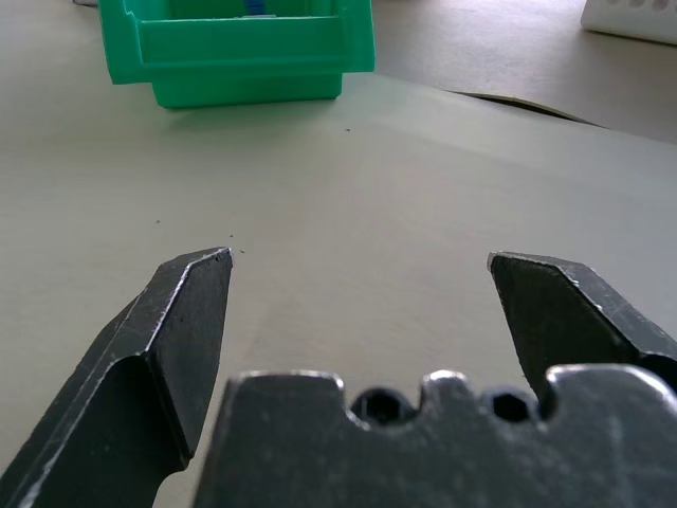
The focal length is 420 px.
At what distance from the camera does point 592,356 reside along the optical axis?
6.6 cm

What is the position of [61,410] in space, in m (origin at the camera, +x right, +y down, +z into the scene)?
(-0.035, 0.020, 0.053)

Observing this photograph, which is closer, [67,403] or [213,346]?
[67,403]

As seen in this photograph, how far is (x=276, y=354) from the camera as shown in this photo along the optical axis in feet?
0.41

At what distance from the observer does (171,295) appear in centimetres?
6.8

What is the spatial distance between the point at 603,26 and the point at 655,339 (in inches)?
11.88

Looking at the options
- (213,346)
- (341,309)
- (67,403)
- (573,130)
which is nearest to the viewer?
(67,403)

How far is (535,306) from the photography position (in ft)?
0.27

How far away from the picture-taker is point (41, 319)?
134mm

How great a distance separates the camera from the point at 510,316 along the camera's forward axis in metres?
0.09

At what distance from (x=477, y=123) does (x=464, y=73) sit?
0.06 meters

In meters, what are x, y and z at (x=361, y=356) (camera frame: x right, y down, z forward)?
(0.009, 0.032, 0.128)

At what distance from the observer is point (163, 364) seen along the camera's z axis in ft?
0.20

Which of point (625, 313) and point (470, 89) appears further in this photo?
point (470, 89)

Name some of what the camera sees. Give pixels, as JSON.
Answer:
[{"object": "bin", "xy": [238, 47]}]

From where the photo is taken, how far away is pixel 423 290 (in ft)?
0.48

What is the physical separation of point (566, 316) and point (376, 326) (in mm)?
70

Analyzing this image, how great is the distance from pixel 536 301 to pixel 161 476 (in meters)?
0.07
